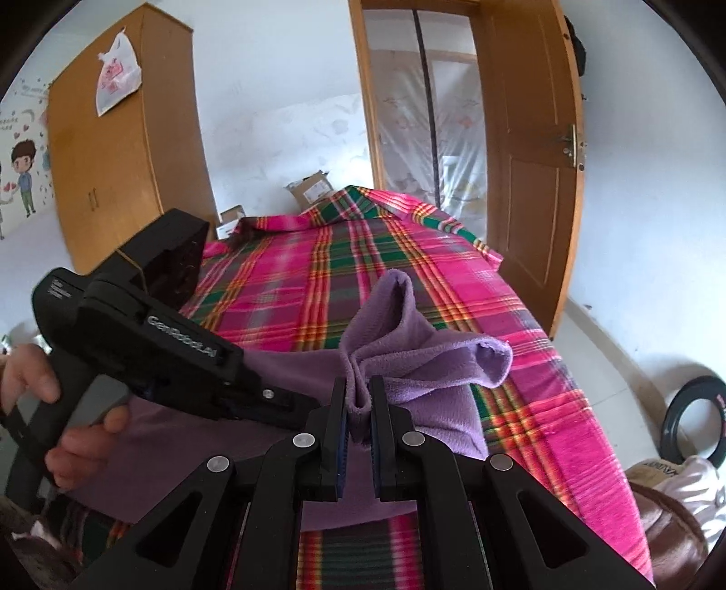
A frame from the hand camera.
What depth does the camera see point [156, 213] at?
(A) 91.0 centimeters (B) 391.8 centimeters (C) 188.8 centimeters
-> (A)
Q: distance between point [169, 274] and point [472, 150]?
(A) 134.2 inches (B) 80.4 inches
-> (B)
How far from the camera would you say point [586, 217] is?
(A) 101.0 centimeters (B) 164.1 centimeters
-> (A)
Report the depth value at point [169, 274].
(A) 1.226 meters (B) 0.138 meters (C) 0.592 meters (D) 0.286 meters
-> (B)
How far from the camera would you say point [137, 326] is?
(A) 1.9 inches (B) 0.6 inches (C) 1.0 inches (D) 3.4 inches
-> (D)
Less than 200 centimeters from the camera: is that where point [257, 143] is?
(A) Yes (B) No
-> (A)
